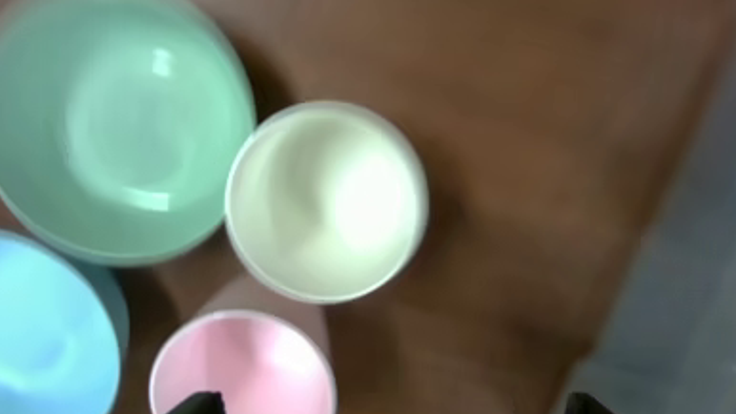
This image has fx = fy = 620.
So is the point at (x=683, y=6) further from the camera than 17 cm, would you say?
Answer: Yes.
Can you see whether the point at (x=56, y=279) or the point at (x=170, y=353) is farther from the camera?
Answer: The point at (x=56, y=279).
How far does the camera sit from the point at (x=143, y=65)?
Answer: 31.4 cm.
Please compute the straight-line distance between the point at (x=683, y=6) and the point at (x=654, y=56).
Answer: 2.8 cm.
